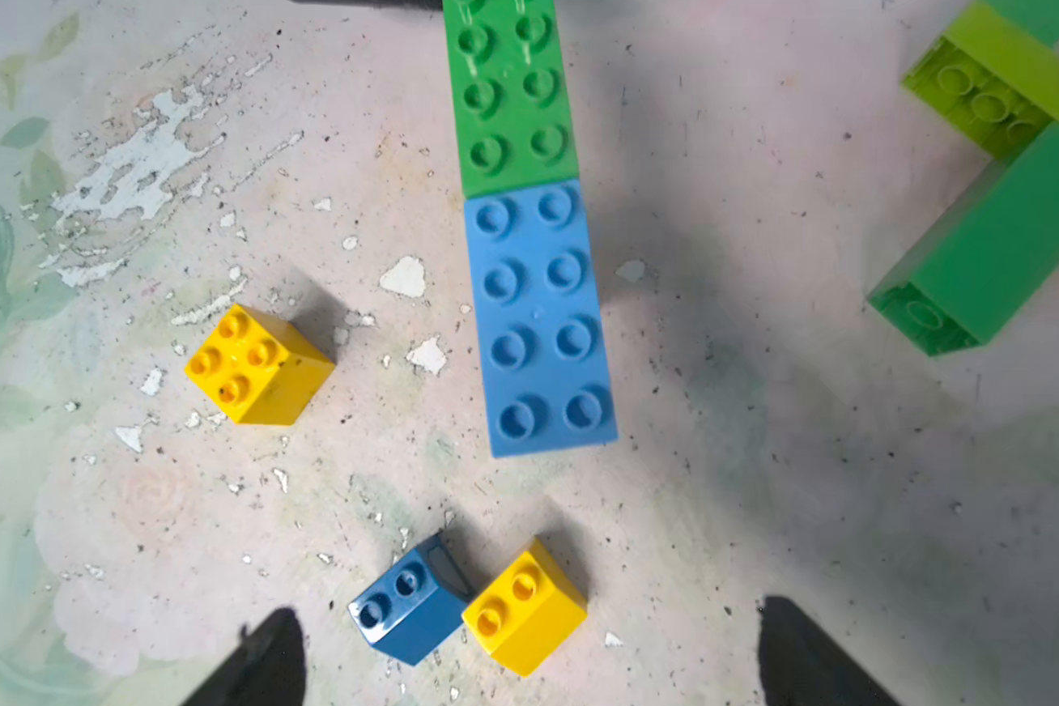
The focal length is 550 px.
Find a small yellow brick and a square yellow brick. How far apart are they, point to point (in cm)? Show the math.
Small yellow brick: pixel (522, 610), depth ≈ 19.1 cm
Square yellow brick: pixel (257, 364), depth ≈ 20.8 cm
Gap in the image plane ≈ 12.8 cm
Depth gap = 20.8 - 19.1 = 1.7 cm
Straight-line distance = sqrt(gap in the image plane^2 + depth gap^2) = sqrt(12.8^2 + 1.7^2) = 12.9 cm
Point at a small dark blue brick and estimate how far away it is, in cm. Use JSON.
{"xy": [405, 610], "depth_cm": 19.5}
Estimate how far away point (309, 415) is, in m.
0.244
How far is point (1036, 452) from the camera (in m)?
0.208
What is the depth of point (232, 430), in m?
0.247
